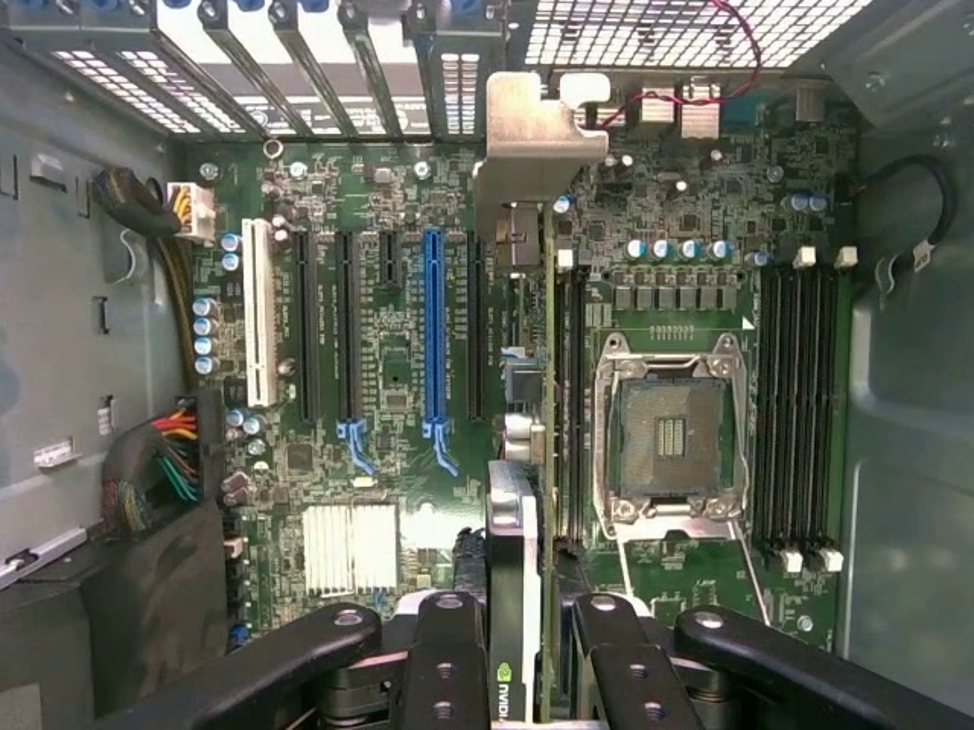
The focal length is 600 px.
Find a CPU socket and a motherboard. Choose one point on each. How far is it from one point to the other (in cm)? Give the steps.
CPU socket: pixel (667, 409), depth ≈ 29.5 cm
Motherboard: pixel (376, 353), depth ≈ 28.9 cm
Difference in the image plane ≈ 14.5 cm
Depth difference = 29.5 − 28.9 = 0.6 cm
Total distance = √(difference in the image plane² + depth difference²) = √(14.5² + 0.6²) = 14.5 cm
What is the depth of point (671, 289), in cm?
28.7
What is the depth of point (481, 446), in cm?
29.5
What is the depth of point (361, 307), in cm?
28.8
